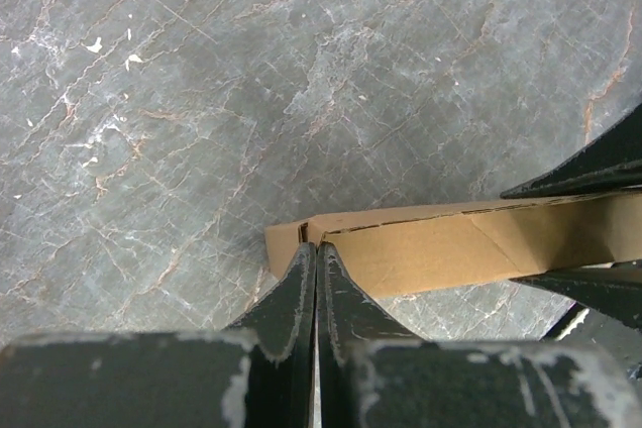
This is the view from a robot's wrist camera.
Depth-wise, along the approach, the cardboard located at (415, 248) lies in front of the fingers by 1.0 centimetres.
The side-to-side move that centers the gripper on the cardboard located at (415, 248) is 3.7 centimetres right.
